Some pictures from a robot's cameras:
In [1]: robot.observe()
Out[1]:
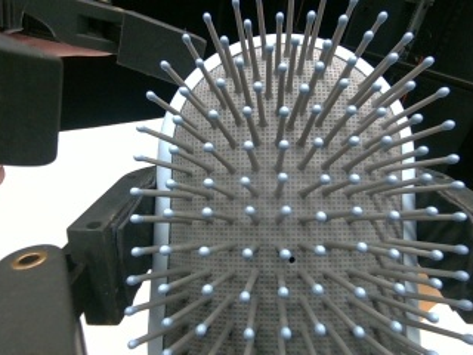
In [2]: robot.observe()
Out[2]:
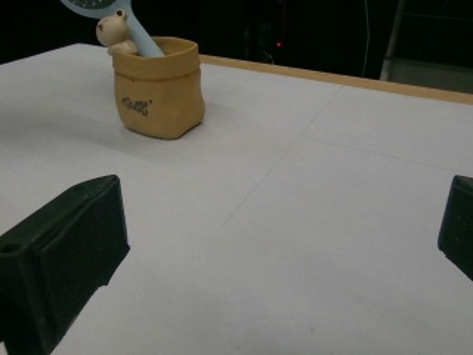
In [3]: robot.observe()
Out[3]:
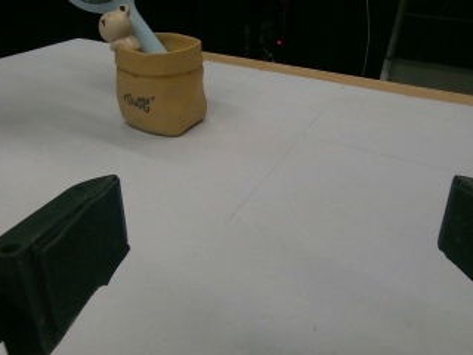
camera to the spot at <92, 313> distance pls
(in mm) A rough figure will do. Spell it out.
One hundred sixty-two millimetres.
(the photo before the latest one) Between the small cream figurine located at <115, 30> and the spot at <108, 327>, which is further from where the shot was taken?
The small cream figurine located at <115, 30>.
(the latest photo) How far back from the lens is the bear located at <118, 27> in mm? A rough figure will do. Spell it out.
Two hundred sixty-nine millimetres.
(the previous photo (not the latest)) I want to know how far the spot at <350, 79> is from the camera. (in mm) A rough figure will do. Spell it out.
Four hundred forty-seven millimetres.
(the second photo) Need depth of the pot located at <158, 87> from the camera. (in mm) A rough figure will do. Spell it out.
Two hundred seventy-seven millimetres.
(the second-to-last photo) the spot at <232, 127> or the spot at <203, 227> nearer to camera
The spot at <203, 227>.
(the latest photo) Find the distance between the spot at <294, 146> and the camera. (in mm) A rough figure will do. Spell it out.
Two hundred eighty-three millimetres.
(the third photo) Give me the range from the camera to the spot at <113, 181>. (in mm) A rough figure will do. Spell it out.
Eighty-two millimetres.
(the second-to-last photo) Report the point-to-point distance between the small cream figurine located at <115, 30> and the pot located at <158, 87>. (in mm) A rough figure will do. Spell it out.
Fifty-seven millimetres.
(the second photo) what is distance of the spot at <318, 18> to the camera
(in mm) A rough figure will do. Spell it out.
One thousand six hundred twenty-one millimetres.
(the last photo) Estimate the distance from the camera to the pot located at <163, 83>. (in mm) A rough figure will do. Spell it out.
Two hundred seventy-five millimetres.
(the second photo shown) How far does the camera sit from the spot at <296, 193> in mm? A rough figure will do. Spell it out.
Two hundred thirty-two millimetres.
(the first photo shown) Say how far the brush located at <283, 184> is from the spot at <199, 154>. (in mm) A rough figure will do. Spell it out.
Twenty-four millimetres.
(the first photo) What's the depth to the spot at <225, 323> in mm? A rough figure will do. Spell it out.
Seventy-eight millimetres.
